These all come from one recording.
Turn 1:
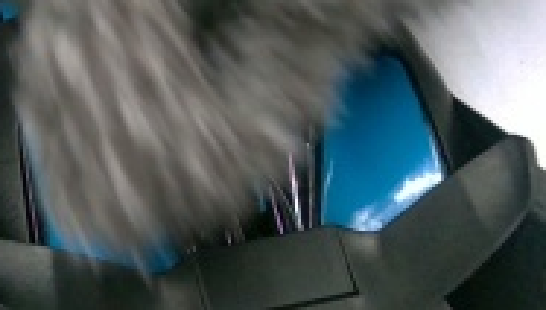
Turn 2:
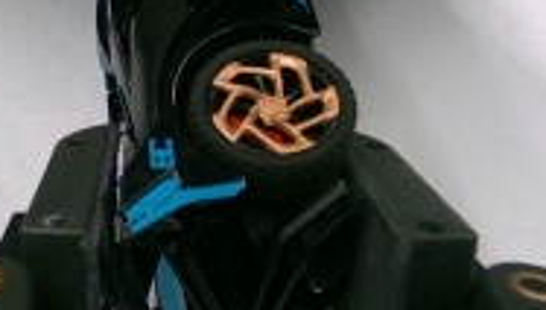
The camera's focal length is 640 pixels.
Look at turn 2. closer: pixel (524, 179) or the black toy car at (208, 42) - The black toy car at (208, 42)
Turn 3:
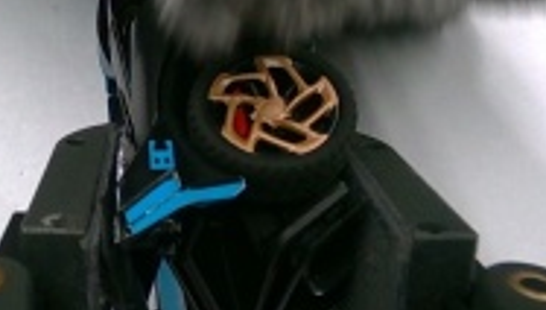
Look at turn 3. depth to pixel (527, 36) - 19.5 centimetres
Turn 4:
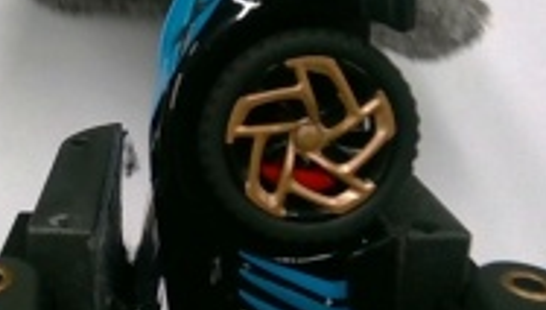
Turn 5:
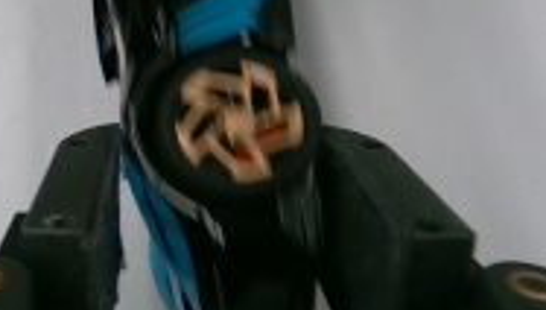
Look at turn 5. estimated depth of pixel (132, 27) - 9.7 centimetres
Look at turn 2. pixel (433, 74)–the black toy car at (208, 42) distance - 11.3 centimetres
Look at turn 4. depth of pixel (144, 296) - 8.0 centimetres
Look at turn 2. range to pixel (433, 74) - 18.2 centimetres
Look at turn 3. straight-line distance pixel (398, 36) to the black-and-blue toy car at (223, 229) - 12.9 centimetres
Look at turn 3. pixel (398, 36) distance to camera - 19.0 centimetres
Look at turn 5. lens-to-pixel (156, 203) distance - 9.0 centimetres
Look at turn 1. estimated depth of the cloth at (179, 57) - 6.0 centimetres
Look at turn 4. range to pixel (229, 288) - 7.5 centimetres
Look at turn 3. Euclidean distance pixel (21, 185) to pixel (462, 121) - 11.3 centimetres
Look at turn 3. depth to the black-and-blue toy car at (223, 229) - 7.6 centimetres
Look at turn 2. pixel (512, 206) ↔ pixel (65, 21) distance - 12.6 centimetres
